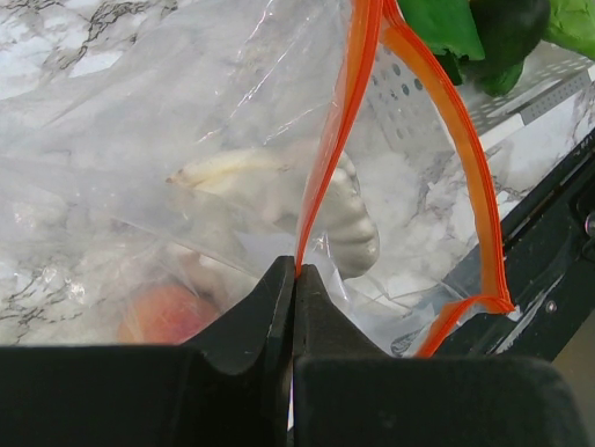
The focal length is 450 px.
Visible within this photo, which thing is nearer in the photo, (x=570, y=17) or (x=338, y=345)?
(x=338, y=345)

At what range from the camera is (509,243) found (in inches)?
16.58

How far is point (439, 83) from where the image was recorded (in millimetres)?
160

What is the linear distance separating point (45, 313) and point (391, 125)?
0.898ft

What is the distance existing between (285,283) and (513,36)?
287 millimetres

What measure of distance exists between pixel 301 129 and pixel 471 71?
13.9 centimetres

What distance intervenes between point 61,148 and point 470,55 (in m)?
0.27

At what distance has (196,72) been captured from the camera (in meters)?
0.31

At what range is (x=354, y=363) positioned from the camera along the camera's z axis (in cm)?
3.2

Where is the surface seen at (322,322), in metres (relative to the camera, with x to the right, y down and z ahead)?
(0.005, 0.020, 0.092)

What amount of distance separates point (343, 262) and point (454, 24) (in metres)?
0.18

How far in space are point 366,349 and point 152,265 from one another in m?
0.25

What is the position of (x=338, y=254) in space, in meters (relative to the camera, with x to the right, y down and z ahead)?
(0.020, 0.015, 0.224)

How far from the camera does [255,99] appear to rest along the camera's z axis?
325 mm

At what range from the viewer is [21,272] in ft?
0.91

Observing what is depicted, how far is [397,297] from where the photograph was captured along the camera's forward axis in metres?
0.37

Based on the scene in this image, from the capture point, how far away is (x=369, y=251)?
0.23 metres

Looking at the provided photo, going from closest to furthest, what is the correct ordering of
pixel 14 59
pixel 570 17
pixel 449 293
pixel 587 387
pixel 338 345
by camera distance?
pixel 338 345, pixel 14 59, pixel 570 17, pixel 449 293, pixel 587 387

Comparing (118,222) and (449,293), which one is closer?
(118,222)

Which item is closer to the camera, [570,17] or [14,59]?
[14,59]

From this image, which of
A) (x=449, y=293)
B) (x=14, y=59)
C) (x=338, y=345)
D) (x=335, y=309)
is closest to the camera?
(x=338, y=345)

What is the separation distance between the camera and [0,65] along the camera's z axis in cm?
27.1

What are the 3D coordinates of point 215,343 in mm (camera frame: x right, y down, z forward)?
(-14, 21, 80)
